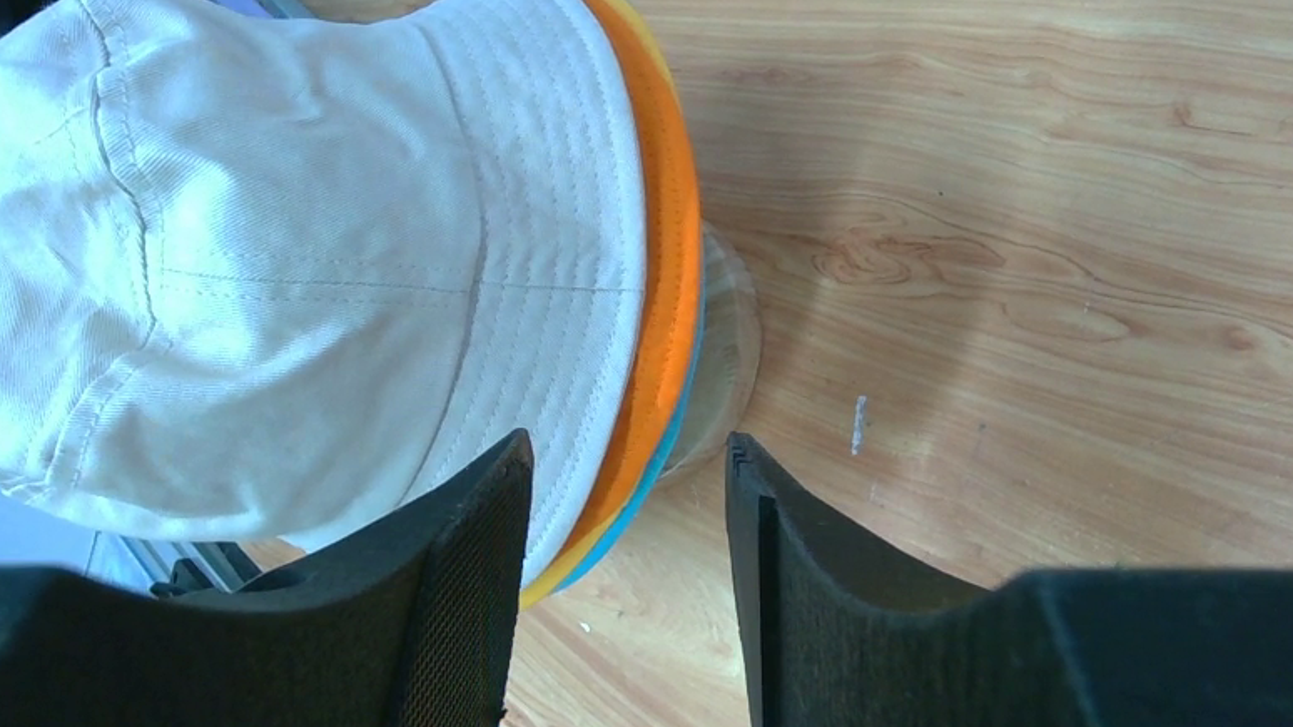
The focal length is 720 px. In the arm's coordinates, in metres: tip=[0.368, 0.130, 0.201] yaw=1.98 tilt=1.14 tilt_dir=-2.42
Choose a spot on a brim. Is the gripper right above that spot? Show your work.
Brim: pixel (517, 39)
Going straight down, the gripper lands at: (895, 471)
Offset right in the picture ~ -0.054 m
Offset up in the picture ~ 0.124 m
Picture right, in the arm's axes = (cos(yaw), sin(yaw)) = (cos(1.98), sin(1.98)) = (-0.398, 0.917)
Picture up, in the arm's axes = (-sin(yaw), cos(yaw)) = (-0.917, -0.398)
Move = offset right * picture right + offset up * picture up = -0.054 * (-0.398, 0.917) + 0.124 * (-0.917, -0.398) = (-0.092, -0.099) m
Target = tip + move = (0.368, 0.130) + (-0.092, -0.099) = (0.276, 0.031) m
Distance to move = sqrt((-0.092)**2 + (-0.099)**2) = 0.135 m
Lined up (within 0.02 m)? 0.135 >= 0.02, so no
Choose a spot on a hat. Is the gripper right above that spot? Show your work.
Hat: pixel (304, 218)
Going straight down, the gripper lands at: (895, 471)
Offset right in the picture ~ -0.069 m
Offset up in the picture ~ 0.054 m
Picture right, in the arm's axes = (cos(yaw), sin(yaw)) = (cos(1.98), sin(1.98)) = (-0.398, 0.917)
Picture up, in the arm's axes = (-sin(yaw), cos(yaw)) = (-0.917, -0.398)
Move = offset right * picture right + offset up * picture up = -0.069 * (-0.398, 0.917) + 0.054 * (-0.917, -0.398) = (-0.022, -0.085) m
Target = tip + move = (0.368, 0.130) + (-0.022, -0.085) = (0.346, 0.045) m
Distance to move = sqrt((-0.022)**2 + (-0.085)**2) = 0.088 m
Lined up (within 0.02 m)? 0.088 >= 0.02, so no
